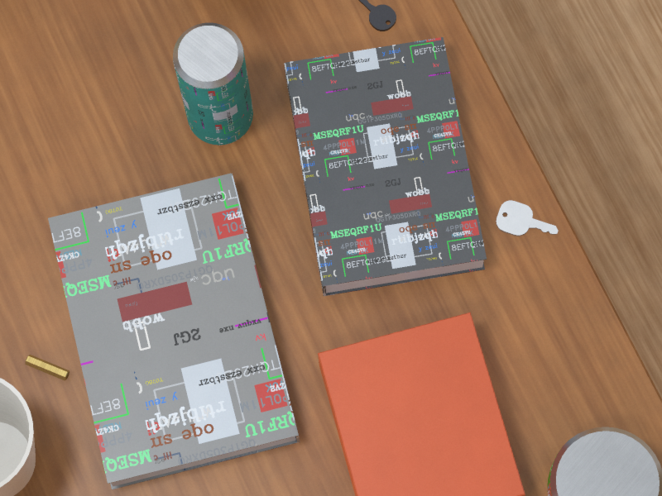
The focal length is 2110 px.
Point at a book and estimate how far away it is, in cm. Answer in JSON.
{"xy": [172, 331], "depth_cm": 161.8}
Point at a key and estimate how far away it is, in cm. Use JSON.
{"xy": [380, 16], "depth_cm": 171.5}
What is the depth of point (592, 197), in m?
2.331
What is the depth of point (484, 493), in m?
1.564
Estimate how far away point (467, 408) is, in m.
1.583
